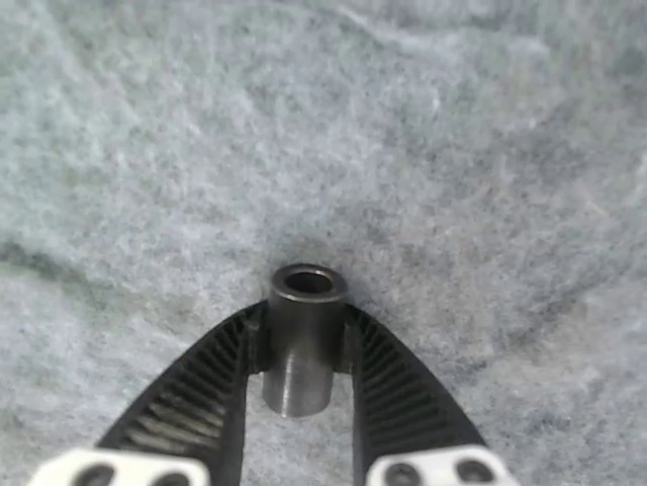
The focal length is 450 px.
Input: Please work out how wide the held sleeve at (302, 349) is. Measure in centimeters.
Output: 1.9 cm
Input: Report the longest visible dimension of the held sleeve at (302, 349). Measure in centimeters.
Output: It measures roughly 3.8 cm.
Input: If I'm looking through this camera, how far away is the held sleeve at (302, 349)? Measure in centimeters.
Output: It's about 10.5 cm away.
